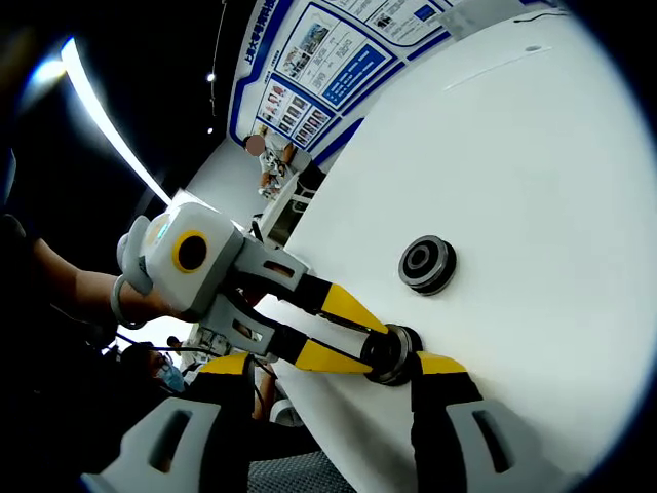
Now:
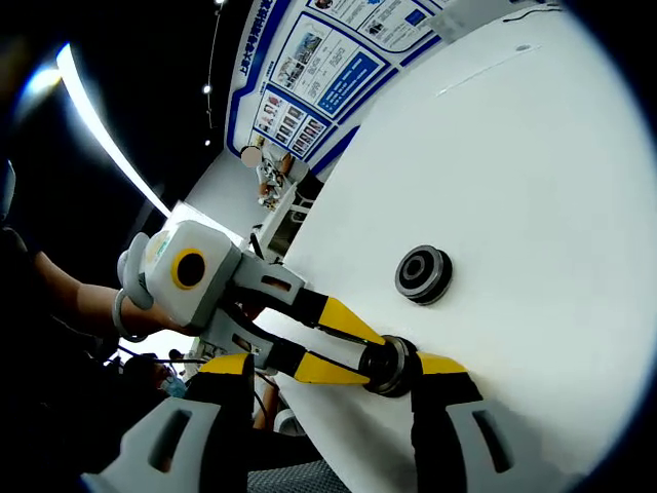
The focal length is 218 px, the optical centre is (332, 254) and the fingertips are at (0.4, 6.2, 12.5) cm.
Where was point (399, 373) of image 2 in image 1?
[401, 364]
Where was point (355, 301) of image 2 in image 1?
[358, 289]
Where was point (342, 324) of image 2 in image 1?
[345, 311]
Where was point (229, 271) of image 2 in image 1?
[231, 256]
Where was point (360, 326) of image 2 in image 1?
[364, 313]
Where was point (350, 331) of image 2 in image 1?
[353, 318]
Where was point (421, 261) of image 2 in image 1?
[426, 251]
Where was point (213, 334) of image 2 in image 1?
[212, 320]
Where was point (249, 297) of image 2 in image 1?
[251, 283]
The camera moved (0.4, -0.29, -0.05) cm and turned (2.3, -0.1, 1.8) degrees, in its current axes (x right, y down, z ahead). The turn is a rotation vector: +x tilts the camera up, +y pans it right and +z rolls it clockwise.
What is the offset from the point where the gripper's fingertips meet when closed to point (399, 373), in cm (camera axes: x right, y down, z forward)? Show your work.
Match in image 1: (401, 364)
Lens distortion: too large to triangulate
Estimated depth ~ 11.3 cm
Right of the camera ~ 4.0 cm
Down from the camera ~ 7.2 cm
From the fingertips = (right, down, depth) - fingertips = (4.0, 7.2, 11.3) - (0.4, 6.2, 12.5) = (3.6, 1.0, -1.2) cm
Between the fingers? maybe
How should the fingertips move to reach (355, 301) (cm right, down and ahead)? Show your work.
Match in image 1: (358, 289)
Lens distortion: small
Without the rotation = (358, 289) rotated by (-2.3, 0.1, -1.8) degrees = (360, 297)
Disparity in x = 360 - 355 = 5 px, too small to triangulate
Estimated depth ~ 22.5 cm
Right of the camera = (x - centre x) * depth / focal length = (355 - 332) * 22.5 / 218 = 2.4 cm
Down from the camera = (y - centre y) * depth / focal length = (301 - 254) * 22.5 / 218 = 4.9 cm
From the fingertips = (right, down, depth) - fingertips = (2.4, 4.9, 22.5) - (0.4, 6.2, 12.5) = (2.0, -1.3, 10.0) cm
Between the fingers? no
